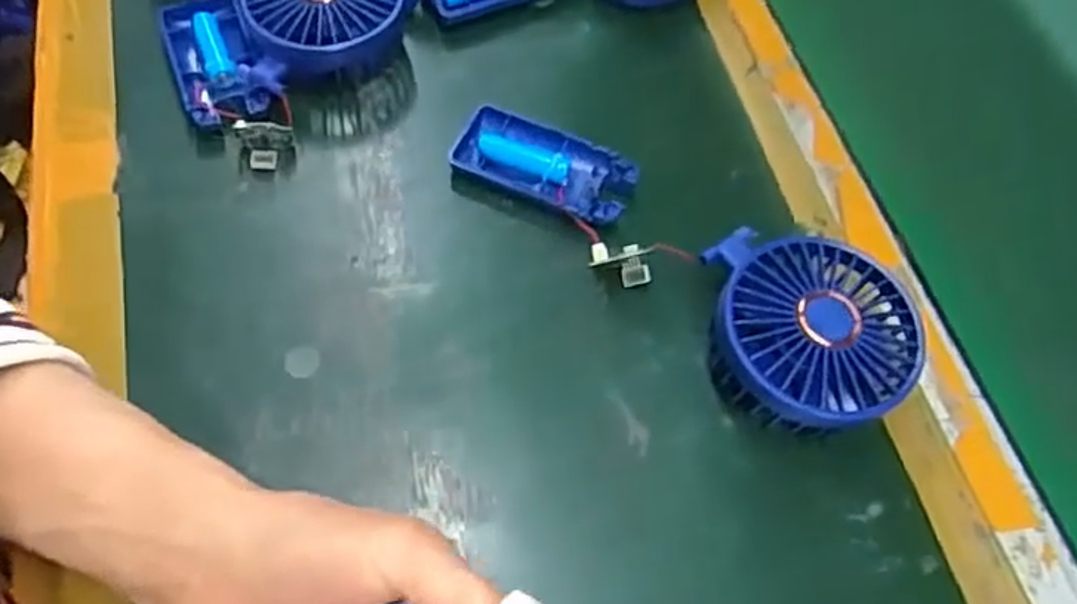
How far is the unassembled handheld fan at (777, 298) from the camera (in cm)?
41.7
